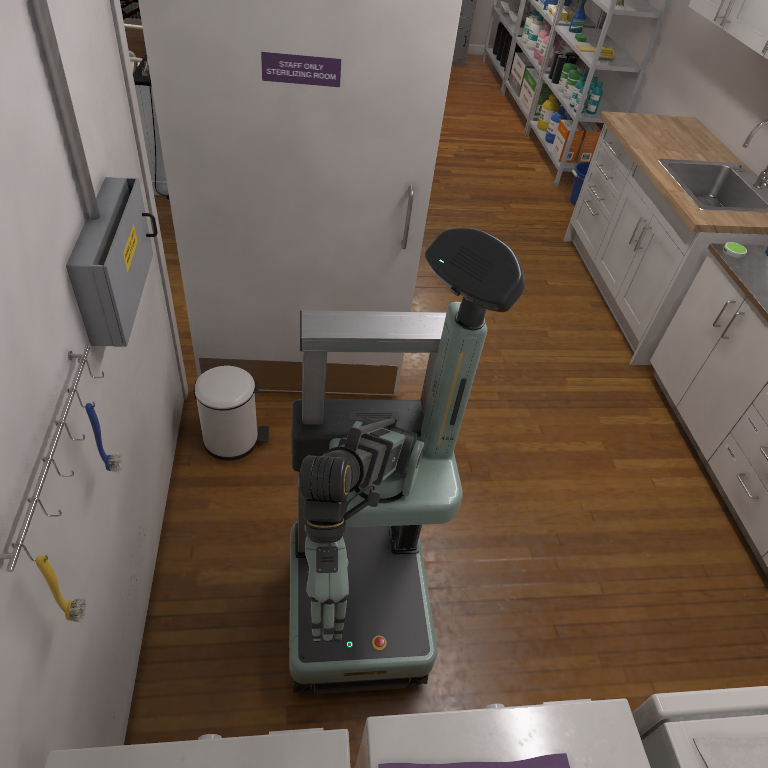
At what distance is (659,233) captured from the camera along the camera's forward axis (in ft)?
10.793

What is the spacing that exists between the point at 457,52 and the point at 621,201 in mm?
4007

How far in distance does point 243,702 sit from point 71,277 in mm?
1500

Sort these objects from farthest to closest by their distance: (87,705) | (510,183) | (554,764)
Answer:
(510,183)
(87,705)
(554,764)

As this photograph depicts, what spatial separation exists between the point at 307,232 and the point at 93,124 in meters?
0.946

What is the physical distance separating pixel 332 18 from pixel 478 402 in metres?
1.900

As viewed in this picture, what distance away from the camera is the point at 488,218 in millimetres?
4586

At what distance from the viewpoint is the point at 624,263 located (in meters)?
3.641

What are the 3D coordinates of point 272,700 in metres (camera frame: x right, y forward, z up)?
(-0.382, 2.138, -1.083)

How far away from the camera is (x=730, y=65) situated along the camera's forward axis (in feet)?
11.804

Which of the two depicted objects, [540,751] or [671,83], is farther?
[671,83]

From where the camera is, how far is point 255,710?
6.924ft

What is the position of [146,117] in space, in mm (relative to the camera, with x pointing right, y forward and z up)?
(-1515, 3985, 1700)

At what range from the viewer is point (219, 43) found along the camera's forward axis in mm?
2002

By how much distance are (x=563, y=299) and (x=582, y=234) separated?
546mm

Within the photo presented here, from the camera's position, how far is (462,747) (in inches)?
52.03

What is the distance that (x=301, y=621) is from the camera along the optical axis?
207.6 cm

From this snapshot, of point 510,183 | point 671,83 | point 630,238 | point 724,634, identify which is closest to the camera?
point 724,634

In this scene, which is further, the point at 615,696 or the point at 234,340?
the point at 234,340

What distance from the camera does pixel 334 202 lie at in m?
2.417

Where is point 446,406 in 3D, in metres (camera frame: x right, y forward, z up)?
(0.157, 1.573, -0.057)

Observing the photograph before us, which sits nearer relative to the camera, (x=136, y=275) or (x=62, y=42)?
(x=62, y=42)

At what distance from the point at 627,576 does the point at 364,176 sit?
76.42 inches
